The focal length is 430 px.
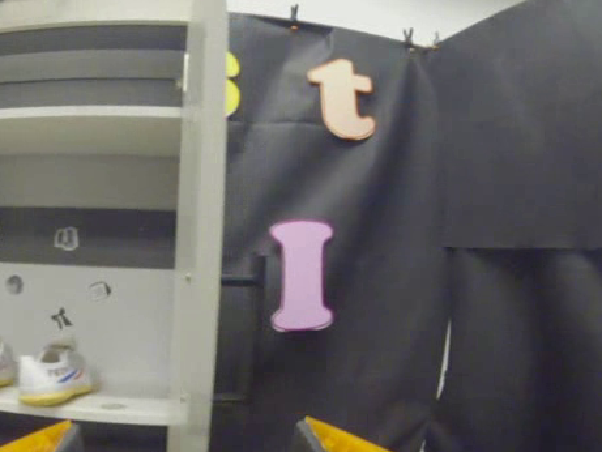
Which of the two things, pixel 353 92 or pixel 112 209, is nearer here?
pixel 112 209

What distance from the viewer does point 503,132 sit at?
1.007m

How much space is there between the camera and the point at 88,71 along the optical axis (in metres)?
0.644

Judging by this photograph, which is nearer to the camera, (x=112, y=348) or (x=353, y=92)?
(x=112, y=348)

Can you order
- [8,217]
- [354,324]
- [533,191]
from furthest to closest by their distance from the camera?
1. [354,324]
2. [533,191]
3. [8,217]

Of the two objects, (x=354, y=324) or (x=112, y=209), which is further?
(x=354, y=324)

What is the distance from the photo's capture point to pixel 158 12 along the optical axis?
484 mm

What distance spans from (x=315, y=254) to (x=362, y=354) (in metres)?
0.344

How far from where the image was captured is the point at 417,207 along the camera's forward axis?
3.851 ft

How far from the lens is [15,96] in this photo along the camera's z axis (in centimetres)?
64.4

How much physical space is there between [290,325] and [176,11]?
2.660 feet

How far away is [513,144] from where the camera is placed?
3.211ft

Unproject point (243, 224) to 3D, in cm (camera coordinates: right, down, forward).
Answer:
(-13.8, -0.6, 100.8)

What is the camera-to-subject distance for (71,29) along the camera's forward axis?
18.32 inches

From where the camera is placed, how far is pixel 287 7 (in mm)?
1145

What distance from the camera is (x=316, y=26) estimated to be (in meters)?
1.157

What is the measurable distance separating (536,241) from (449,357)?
479 millimetres

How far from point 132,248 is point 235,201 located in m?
0.358

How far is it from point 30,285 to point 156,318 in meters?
0.248

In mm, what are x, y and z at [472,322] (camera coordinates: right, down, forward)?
(501, 284, 1098)

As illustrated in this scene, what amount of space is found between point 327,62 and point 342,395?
3.459 ft

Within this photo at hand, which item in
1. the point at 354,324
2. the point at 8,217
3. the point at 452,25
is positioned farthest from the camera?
the point at 452,25

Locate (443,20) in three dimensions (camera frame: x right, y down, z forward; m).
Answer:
(0.588, -0.862, 1.338)
